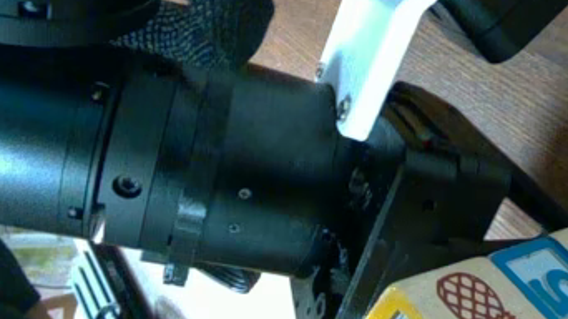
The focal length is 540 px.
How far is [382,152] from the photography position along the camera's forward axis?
123 mm

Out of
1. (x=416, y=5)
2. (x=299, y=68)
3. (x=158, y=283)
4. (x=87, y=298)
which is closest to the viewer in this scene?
(x=416, y=5)

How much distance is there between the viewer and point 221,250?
5.53 inches

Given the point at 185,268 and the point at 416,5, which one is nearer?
the point at 416,5

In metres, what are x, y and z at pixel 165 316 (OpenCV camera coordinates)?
(-0.091, 0.123, 0.432)

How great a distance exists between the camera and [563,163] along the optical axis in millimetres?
191

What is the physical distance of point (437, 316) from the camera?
0.096 meters

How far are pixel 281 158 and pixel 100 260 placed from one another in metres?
0.406

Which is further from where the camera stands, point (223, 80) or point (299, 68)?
point (299, 68)

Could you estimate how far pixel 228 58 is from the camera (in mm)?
121

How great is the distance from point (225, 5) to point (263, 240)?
0.196 feet

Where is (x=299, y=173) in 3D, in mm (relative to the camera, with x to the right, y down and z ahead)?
(4, 4, 136)

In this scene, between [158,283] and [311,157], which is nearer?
[311,157]

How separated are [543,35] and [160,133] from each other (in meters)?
0.154

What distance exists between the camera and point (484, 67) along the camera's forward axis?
0.730 ft

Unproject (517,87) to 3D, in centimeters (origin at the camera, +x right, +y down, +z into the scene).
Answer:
(9.5, -3.0, 20.9)

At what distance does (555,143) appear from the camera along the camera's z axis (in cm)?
19.4

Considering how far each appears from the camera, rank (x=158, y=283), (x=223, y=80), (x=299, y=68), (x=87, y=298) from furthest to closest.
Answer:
(x=87, y=298) > (x=158, y=283) > (x=299, y=68) > (x=223, y=80)

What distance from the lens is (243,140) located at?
0.135m

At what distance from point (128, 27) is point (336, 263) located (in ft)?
0.235

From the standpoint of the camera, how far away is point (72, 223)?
0.136 metres

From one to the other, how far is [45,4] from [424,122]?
0.279ft

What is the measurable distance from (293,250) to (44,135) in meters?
0.063
